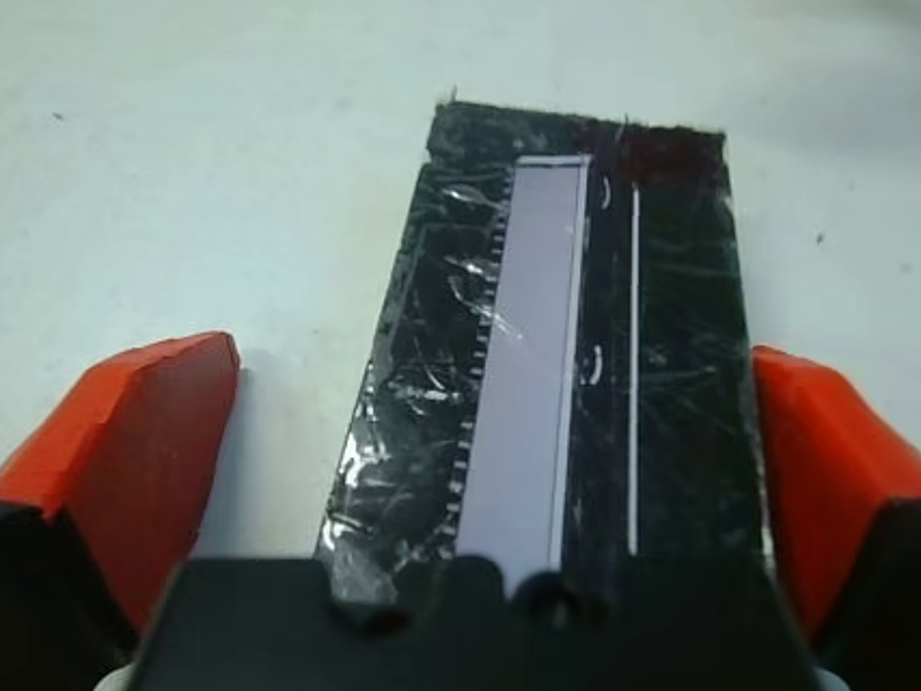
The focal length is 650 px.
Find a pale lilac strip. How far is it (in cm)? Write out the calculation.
Pixel: (531, 355)
Endpoints: (483, 368), (571, 375)
Size in pixels = sqrt((571 - 483)^2 + (375 - 368)^2) = 88 px
True size: about 1.3 cm
Depth = focal length * true size / size in pixels = 650 * 1.3 / 88 = 9.6 cm
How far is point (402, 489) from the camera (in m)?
0.08
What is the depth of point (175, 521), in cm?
9.3
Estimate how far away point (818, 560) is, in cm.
8.3
